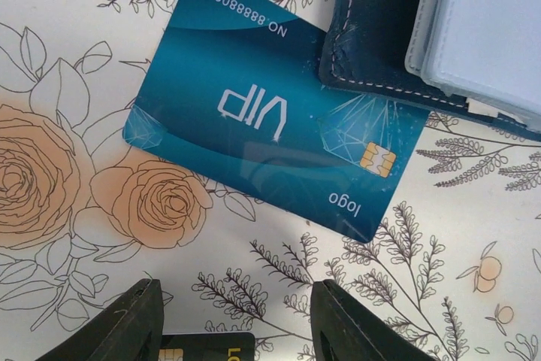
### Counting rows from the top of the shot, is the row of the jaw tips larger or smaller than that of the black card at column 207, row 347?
The row number is smaller for the jaw tips.

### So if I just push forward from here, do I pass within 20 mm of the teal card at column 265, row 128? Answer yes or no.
no

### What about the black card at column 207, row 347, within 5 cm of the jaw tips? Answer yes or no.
yes

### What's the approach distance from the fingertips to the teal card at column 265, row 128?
2 cm from the fingertips.

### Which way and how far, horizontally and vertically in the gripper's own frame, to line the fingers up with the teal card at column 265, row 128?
The gripper should go 1 cm to the right and 4 cm up.

